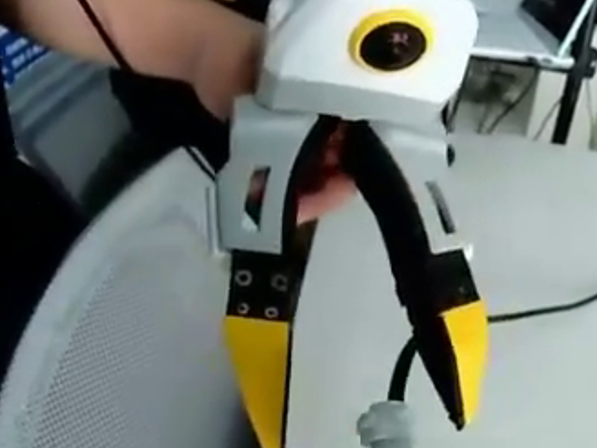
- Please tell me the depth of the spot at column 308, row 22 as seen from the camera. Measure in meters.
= 0.110
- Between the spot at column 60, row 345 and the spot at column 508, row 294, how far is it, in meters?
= 0.388
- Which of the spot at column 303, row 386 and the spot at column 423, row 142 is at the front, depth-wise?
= spot at column 423, row 142
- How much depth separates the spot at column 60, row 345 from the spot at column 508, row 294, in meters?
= 0.113
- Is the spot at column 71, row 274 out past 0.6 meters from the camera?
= no
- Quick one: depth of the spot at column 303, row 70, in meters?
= 0.125
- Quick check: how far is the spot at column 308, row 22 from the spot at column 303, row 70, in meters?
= 0.019
